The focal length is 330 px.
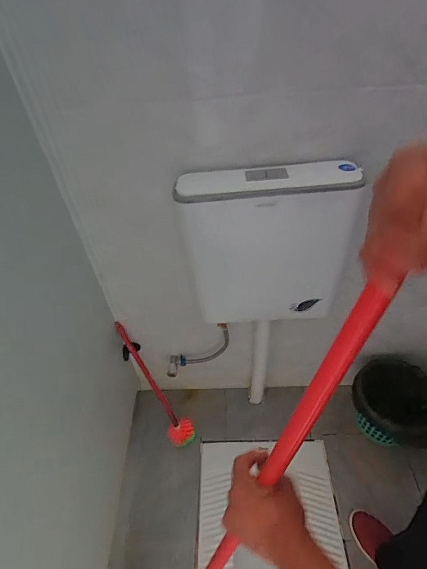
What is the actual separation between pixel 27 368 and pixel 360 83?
1.404m

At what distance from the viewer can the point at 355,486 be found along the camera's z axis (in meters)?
1.245

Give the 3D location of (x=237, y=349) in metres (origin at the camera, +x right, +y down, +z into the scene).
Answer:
(0.094, 0.256, 1.315)

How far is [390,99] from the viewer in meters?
0.637

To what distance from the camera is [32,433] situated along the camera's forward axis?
1303 mm

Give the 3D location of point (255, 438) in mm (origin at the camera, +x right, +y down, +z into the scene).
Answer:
(158, 582, 1267)

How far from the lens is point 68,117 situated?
0.671 m

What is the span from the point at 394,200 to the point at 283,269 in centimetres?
58.3

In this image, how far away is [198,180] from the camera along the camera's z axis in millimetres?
690

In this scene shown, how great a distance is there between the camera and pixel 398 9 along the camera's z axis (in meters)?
0.525

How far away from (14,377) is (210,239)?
1049 mm

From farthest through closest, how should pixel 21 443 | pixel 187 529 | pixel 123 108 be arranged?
pixel 21 443 → pixel 187 529 → pixel 123 108

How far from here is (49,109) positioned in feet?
2.142

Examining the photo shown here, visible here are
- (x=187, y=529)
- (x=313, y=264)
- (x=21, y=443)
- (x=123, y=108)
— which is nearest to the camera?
(x=123, y=108)

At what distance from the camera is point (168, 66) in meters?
0.561

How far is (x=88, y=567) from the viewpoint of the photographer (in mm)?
1105

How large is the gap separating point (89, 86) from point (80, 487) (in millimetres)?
1319

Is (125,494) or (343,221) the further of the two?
(125,494)

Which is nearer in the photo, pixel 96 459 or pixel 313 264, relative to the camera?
pixel 313 264

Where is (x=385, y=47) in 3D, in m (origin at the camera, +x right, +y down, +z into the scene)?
(0.293, -0.405, 0.572)

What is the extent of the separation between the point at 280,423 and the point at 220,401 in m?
0.250

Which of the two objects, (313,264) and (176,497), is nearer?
(313,264)

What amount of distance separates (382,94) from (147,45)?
0.438 m
